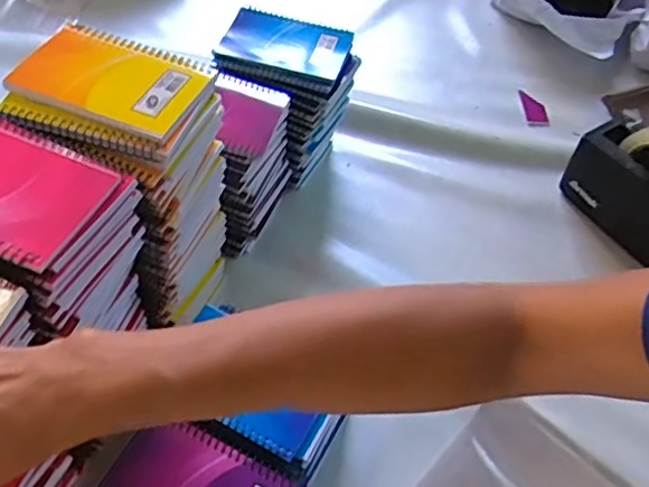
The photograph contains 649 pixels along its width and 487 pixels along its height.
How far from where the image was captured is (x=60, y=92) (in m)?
0.452

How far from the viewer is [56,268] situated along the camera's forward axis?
38.7cm

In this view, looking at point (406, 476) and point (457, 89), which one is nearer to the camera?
point (406, 476)

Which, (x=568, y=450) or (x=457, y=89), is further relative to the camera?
(x=457, y=89)

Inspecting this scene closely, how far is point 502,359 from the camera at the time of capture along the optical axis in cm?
33.9

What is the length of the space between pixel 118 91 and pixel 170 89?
3.7 cm

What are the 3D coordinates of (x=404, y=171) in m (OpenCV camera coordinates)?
(0.099, -0.090, 0.804)

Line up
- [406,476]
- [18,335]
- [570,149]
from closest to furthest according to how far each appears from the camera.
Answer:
[18,335] → [406,476] → [570,149]

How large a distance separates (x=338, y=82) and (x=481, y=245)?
242 mm

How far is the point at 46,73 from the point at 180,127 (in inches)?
4.23

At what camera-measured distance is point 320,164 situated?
0.813 m

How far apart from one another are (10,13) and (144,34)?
239 millimetres

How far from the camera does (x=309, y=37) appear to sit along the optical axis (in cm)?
68.0

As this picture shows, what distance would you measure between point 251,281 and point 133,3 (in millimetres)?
529

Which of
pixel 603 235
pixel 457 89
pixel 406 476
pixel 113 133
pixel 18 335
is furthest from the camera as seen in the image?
pixel 457 89

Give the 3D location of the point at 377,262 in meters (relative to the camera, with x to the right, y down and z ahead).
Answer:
(0.057, 0.018, 0.705)

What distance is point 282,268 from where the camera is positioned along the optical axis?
0.712m

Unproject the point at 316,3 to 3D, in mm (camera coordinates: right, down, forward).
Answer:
(-16, -454, 1201)

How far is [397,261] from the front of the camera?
0.709 meters

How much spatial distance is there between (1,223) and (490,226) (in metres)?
0.530

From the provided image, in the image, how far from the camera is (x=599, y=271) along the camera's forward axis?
28.76 inches

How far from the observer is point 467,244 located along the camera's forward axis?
735 millimetres

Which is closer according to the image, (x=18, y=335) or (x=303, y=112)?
(x=18, y=335)
